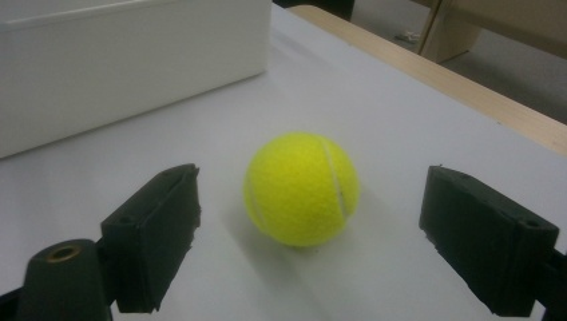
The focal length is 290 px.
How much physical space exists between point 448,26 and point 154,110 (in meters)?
1.731

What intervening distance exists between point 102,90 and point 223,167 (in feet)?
0.377

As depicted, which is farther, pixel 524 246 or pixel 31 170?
pixel 31 170

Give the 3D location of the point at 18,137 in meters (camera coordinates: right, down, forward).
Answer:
(-0.198, -0.017, 0.215)

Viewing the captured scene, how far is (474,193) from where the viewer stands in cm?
7.6

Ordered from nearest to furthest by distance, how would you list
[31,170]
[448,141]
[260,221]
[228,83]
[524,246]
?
[524,246] < [260,221] < [31,170] < [448,141] < [228,83]

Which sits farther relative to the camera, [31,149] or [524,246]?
[31,149]

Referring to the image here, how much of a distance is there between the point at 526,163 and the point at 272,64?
262 millimetres

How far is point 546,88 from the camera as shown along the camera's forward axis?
158.5 centimetres

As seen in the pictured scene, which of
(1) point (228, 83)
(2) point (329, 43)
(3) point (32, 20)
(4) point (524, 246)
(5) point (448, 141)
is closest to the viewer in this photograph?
(4) point (524, 246)

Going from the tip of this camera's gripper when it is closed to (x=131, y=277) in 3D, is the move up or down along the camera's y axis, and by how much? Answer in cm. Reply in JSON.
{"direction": "down", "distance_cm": 1.9}

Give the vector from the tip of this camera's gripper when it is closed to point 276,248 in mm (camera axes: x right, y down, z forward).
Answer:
(-13, 49, 72)

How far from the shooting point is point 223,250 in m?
0.181

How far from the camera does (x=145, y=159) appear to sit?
23.0 centimetres

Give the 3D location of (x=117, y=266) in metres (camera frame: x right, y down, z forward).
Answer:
(-0.035, 0.023, 0.061)

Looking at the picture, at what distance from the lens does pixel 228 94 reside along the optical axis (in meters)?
0.293

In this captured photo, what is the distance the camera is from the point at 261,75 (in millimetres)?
320

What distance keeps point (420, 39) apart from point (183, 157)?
166.1cm

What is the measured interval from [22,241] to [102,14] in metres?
0.156

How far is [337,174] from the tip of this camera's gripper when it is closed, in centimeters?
4.2

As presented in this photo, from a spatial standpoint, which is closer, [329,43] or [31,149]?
[31,149]

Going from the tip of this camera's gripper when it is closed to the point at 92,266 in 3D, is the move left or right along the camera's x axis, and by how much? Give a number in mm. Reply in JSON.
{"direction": "left", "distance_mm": 44}

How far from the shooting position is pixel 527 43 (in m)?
1.242

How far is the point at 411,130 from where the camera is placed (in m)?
0.267

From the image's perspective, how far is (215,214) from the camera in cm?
19.9

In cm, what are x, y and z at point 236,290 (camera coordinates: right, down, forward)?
(-2.7, 7.5, 16.6)

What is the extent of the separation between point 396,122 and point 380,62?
0.375 feet
